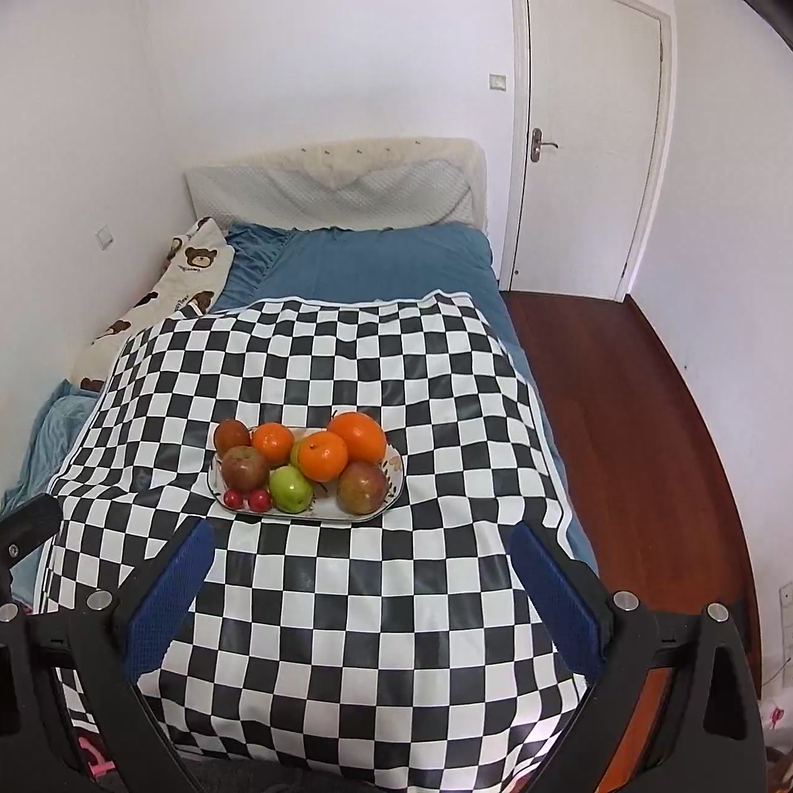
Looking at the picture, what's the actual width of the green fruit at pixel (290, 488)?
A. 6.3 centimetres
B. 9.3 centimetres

A

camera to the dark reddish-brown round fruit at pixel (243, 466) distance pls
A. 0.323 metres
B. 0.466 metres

B

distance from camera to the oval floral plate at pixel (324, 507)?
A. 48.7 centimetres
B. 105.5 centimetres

A

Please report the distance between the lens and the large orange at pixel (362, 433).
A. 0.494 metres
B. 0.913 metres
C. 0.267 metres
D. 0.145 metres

A

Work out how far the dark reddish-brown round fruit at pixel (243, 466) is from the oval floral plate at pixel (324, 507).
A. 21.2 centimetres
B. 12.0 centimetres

B

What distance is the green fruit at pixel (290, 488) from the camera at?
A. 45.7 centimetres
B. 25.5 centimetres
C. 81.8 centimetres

A

